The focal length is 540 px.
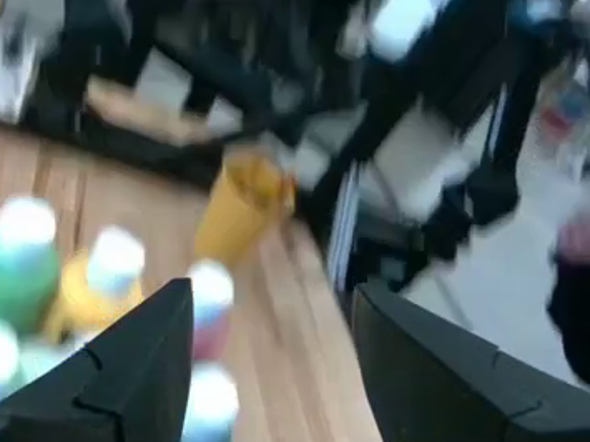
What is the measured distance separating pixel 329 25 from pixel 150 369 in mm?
473

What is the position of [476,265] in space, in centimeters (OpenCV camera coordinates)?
(97.6, 24.0, 310.5)

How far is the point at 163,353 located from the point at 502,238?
3755 mm

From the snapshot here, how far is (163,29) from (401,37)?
1.385 ft

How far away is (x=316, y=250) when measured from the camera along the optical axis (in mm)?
721

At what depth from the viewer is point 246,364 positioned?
501mm

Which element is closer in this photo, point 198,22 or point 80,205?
point 80,205

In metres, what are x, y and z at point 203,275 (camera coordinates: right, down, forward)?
(-0.053, 0.031, 0.304)

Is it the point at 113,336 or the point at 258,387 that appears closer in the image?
the point at 113,336

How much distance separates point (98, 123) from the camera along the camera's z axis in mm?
615

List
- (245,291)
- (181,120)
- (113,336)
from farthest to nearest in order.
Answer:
1. (181,120)
2. (245,291)
3. (113,336)

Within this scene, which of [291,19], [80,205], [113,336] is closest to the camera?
[113,336]

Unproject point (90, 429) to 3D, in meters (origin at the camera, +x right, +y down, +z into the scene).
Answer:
(-0.020, 0.020, 0.049)

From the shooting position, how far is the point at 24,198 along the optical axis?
491 mm

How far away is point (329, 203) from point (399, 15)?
252mm

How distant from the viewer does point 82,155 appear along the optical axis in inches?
23.16

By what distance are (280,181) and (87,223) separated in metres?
0.198

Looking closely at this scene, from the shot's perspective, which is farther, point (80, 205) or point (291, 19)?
point (80, 205)

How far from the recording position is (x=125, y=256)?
0.912 ft

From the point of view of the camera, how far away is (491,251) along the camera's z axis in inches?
131.28

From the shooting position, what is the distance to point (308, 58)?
46.9 cm

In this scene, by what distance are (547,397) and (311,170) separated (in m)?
0.736

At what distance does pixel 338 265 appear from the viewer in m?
0.691
